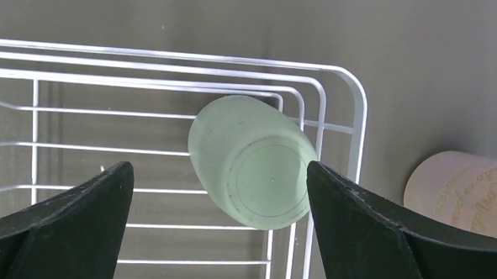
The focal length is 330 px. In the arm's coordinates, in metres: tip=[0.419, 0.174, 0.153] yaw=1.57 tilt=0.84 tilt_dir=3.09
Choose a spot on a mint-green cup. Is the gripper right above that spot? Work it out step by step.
Mint-green cup: at (251, 155)
Where the gripper would land: (218, 164)
Error right in the picture: about 0.016 m
Error up in the picture: about 0.005 m
Picture right, in the arm's axes = (cos(yaw), sin(yaw)) = (cos(1.57), sin(1.57)) = (0.001, 1.000)
Picture up, in the arm's axes = (-sin(yaw), cos(yaw)) = (-1.000, 0.001)
Move = error right * picture right + error up * picture up = 0.016 * (0.001, 1.000) + 0.005 * (-1.000, 0.001) = (-0.005, 0.016) m
Goal = tip + move = (0.419, 0.174) + (-0.005, 0.016) = (0.414, 0.190) m
Length of the move = sqrt((-0.005)^2 + 0.016^2) = 0.017 m
Lined up (within 0.02 m)? 0.017 < 0.02, so yes
